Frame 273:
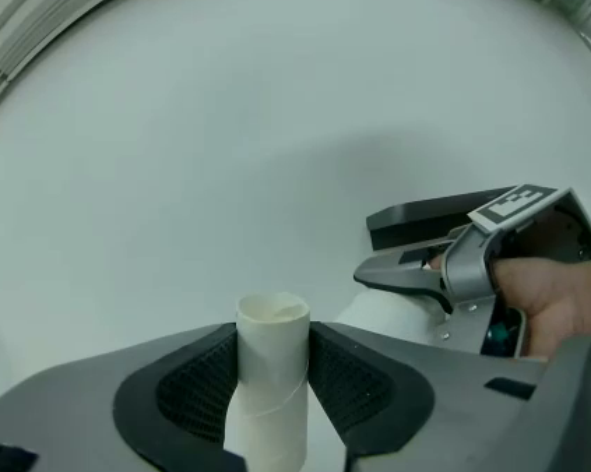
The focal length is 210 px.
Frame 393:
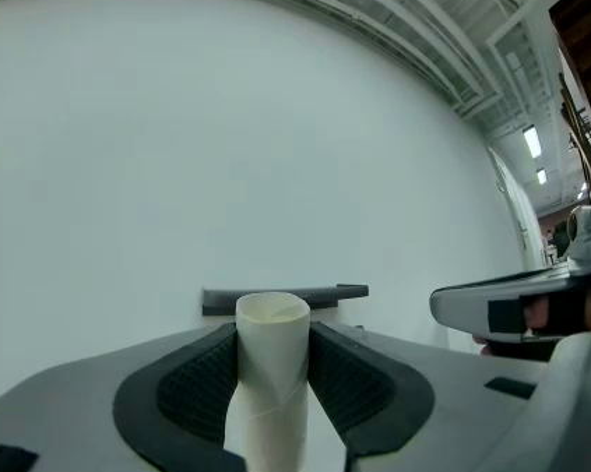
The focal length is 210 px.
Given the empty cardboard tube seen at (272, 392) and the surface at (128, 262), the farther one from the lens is the surface at (128, 262).
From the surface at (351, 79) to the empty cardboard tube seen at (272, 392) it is 111.2 cm.
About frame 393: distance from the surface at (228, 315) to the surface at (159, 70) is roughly 64.6 cm
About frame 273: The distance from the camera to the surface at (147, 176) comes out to 34.0 cm.
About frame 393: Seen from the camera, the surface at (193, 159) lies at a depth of 39.6 cm.
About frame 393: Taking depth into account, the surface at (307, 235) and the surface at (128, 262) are 36.0 cm apart.
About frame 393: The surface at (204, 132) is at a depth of 42.3 cm.
